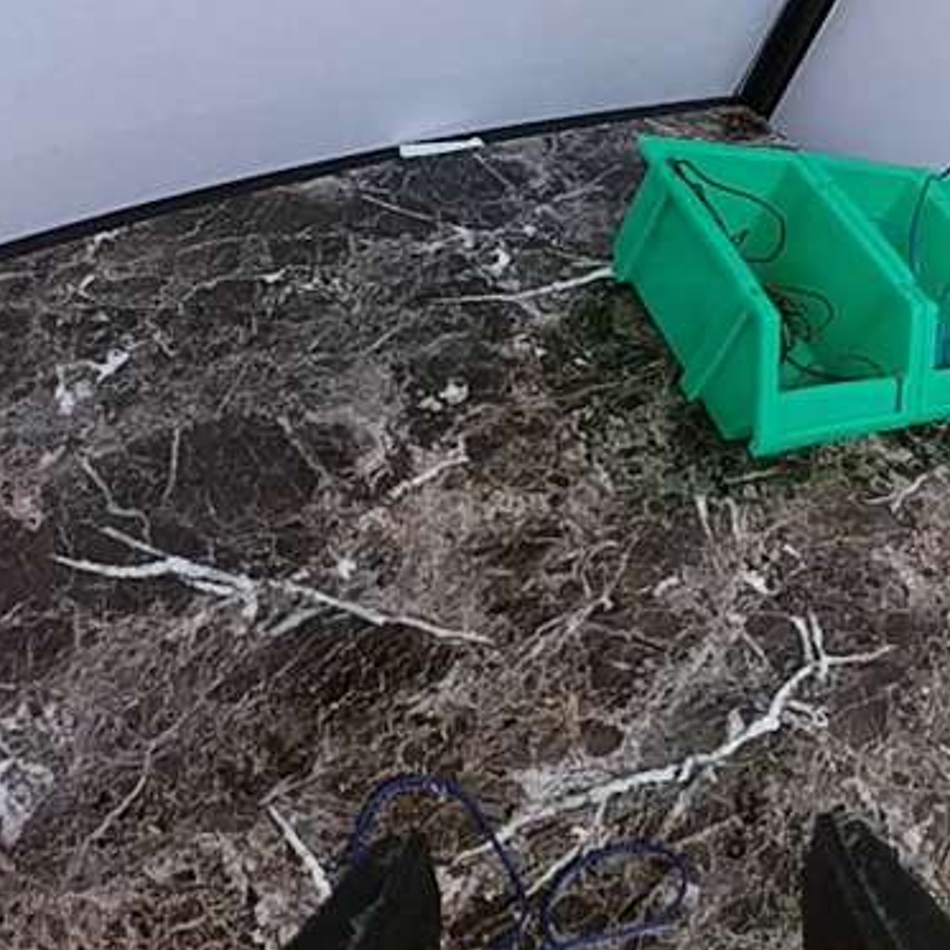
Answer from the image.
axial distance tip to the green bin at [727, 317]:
33.7 cm
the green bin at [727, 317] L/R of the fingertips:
right
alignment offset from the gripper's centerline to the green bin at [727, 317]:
right 5.5 cm, then down 4.2 cm
